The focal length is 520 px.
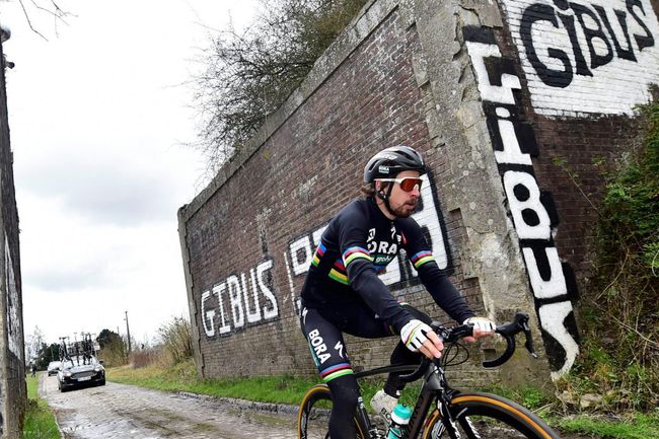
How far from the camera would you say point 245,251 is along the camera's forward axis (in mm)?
10738

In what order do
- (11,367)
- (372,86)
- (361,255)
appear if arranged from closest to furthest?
(361,255) < (11,367) < (372,86)

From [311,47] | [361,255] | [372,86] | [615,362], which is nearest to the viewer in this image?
[361,255]

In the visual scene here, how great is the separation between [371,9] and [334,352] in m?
5.52

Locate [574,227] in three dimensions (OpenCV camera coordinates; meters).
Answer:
(2.62, 0.12, 6.42)

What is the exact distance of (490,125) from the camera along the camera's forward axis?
238 inches

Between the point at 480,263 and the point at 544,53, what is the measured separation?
2.88 m

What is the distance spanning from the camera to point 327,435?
10.4ft

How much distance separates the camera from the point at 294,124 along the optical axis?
9048 millimetres

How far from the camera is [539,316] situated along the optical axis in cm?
568

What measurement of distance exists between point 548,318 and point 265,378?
5.86 metres

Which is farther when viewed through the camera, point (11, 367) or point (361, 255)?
point (11, 367)

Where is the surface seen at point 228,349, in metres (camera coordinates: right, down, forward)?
(-2.40, 3.04, 11.86)

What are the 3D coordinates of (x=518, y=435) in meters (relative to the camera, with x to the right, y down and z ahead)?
(0.74, 0.88, 2.24)

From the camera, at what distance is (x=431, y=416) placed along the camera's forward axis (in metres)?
2.60

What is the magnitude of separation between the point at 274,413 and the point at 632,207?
524cm

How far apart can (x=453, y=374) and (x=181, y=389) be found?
29.6ft

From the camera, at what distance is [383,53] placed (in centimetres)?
713

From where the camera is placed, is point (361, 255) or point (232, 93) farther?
point (232, 93)

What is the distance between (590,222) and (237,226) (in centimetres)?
661

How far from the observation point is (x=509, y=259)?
19.0 ft

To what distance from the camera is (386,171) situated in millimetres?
2926

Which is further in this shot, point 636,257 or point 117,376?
point 117,376
